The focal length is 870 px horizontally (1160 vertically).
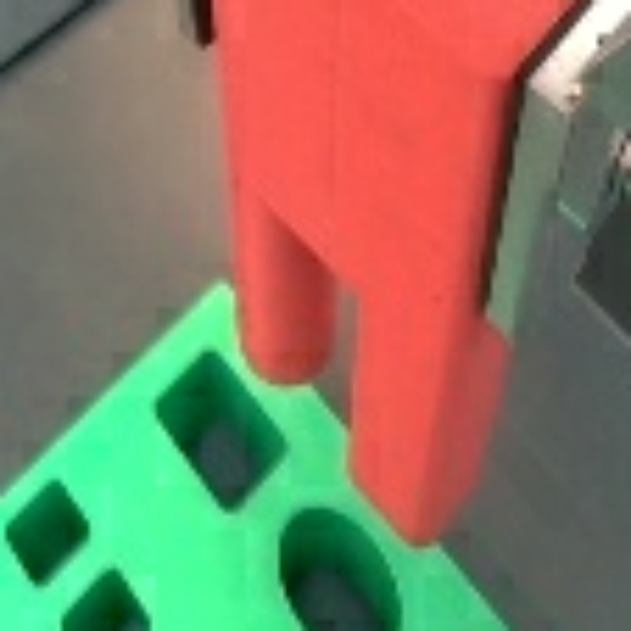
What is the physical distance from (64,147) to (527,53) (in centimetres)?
41.6

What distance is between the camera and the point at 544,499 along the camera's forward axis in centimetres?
40.3

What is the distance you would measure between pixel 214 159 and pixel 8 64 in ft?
0.448

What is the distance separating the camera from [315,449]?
0.359m

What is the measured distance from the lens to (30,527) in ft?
1.170

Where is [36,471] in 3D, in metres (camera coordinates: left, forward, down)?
(0.113, 0.354, 0.048)

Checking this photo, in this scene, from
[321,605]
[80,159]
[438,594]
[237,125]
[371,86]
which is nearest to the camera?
[371,86]

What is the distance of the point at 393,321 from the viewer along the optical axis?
147 millimetres

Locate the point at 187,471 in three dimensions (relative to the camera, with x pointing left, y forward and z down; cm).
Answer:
(5.2, 35.4, 4.8)

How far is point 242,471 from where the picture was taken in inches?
15.84

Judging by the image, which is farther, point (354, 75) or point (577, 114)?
point (354, 75)

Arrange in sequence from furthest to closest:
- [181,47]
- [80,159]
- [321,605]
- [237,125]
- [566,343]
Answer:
[181,47] → [80,159] → [566,343] → [321,605] → [237,125]

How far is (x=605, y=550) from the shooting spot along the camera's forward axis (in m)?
0.394

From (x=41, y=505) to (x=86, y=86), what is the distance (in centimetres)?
21.8

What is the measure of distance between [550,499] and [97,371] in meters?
0.221

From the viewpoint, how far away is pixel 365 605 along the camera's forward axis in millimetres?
378

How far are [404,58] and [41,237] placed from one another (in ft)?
1.241

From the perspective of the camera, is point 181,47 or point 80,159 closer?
point 80,159

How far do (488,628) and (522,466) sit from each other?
0.094 m

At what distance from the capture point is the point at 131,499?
34.9cm

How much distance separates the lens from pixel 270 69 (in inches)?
5.60

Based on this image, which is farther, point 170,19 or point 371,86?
point 170,19

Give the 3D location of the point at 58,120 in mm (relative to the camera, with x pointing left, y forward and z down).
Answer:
(146, 494, -83)
